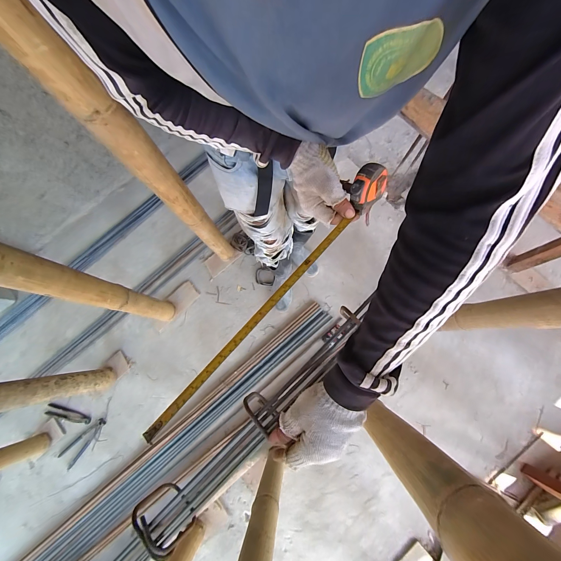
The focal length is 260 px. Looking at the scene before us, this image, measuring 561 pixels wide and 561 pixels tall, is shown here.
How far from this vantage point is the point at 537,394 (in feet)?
3.991

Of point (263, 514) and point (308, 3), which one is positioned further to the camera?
point (263, 514)

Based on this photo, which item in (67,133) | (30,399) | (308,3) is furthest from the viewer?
(67,133)

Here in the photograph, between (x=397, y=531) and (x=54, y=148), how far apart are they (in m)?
2.184

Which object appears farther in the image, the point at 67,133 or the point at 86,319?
the point at 86,319

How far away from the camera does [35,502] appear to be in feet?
3.752

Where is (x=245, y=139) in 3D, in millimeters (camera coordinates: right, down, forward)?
(-49, -197, 365)

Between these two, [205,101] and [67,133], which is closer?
[205,101]

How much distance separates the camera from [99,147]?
1268mm

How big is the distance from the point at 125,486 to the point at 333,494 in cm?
93.6

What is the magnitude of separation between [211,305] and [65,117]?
3.319ft

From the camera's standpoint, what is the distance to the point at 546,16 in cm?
13.0

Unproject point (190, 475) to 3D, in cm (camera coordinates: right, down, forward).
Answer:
(-38.7, 83.4, 112.3)

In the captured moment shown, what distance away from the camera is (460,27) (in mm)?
173

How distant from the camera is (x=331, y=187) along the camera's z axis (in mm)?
376

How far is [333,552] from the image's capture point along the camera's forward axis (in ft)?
3.654

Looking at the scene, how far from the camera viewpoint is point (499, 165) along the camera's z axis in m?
0.174

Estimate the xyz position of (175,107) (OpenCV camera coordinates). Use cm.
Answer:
(-13.0, -21.3, 32.2)

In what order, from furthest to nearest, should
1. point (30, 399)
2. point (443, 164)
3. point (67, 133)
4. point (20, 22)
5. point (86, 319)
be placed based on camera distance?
point (86, 319) > point (67, 133) > point (30, 399) > point (20, 22) > point (443, 164)

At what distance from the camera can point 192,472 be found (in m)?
1.128

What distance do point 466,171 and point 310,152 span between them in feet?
0.752

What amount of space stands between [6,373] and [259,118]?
1.631 metres

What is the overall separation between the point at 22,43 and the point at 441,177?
520 mm
